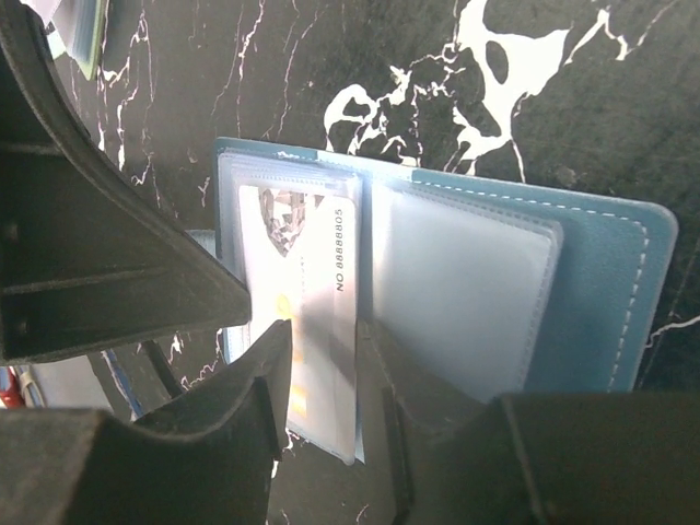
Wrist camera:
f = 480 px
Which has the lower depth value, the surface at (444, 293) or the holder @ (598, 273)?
The holder @ (598, 273).
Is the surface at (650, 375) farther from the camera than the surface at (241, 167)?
Nope.
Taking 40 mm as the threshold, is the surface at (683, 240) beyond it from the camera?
Yep.
